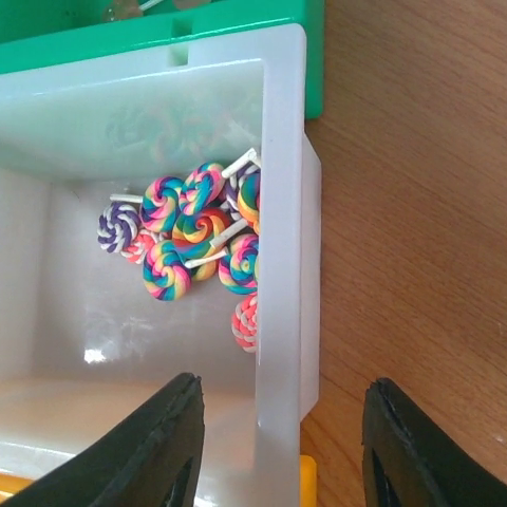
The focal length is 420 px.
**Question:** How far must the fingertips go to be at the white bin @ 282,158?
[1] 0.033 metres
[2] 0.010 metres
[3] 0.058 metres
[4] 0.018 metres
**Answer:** [3]

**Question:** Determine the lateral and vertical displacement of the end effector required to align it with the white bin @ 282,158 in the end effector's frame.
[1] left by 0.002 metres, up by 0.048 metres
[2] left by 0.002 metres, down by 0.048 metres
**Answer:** [1]

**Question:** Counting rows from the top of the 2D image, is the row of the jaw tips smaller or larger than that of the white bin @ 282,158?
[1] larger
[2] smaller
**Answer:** [1]

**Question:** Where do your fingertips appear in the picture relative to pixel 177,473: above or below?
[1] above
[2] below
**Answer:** [1]

